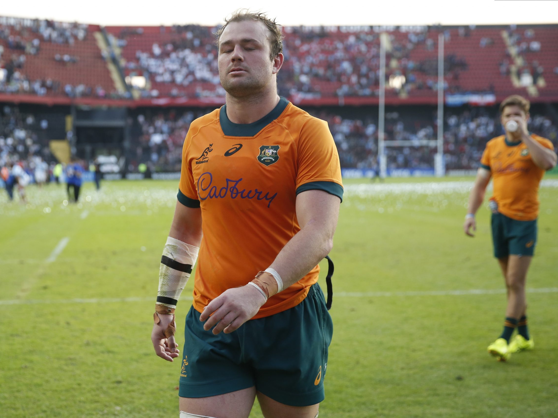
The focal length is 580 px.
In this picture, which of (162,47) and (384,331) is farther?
(162,47)

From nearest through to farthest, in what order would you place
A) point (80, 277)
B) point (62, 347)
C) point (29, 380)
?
point (29, 380)
point (62, 347)
point (80, 277)

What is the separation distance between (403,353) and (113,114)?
150ft

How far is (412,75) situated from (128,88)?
83.9ft

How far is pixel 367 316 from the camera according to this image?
705cm

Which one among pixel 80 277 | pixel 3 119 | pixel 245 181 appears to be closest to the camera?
pixel 245 181

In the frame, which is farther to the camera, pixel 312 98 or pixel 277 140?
pixel 312 98

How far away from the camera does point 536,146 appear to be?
17.7ft

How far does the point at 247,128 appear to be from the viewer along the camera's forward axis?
268 cm

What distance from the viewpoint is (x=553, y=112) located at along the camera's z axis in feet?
171

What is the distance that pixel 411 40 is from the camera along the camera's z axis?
183 feet

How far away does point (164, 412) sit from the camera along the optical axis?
14.4 ft

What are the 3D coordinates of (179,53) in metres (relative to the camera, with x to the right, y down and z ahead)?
(-9.15, -14.35, 53.04)

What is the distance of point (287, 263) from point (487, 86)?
5503cm

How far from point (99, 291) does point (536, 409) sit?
20.2 feet

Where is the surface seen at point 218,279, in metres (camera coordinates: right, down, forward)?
(-0.28, 0.33, 2.69)

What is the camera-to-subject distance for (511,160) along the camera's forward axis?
5.71m

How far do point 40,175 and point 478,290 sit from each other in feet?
99.1

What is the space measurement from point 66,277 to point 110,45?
48.6m

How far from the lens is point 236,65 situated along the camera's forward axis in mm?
2531

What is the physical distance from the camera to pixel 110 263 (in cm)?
1082

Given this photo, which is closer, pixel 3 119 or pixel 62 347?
pixel 62 347

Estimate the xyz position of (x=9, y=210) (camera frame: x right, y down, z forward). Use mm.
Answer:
(-9803, 71, 21012)
